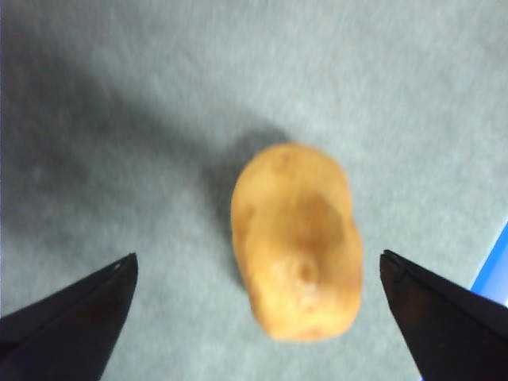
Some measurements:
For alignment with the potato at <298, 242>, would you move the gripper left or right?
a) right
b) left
a
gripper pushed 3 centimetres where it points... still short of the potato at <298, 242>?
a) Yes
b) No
b
